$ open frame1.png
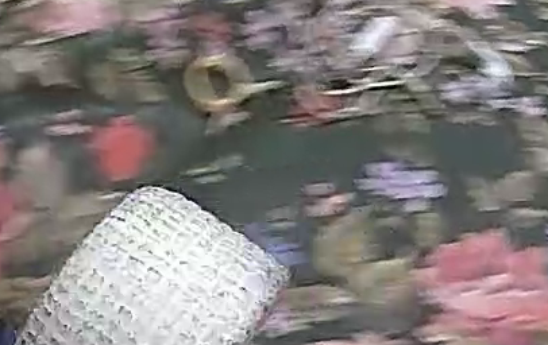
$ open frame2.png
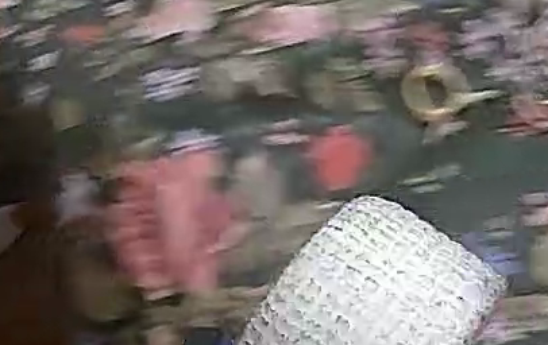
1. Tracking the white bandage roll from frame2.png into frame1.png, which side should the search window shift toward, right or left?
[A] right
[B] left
[B] left
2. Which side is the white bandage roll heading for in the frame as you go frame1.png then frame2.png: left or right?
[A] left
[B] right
[B] right
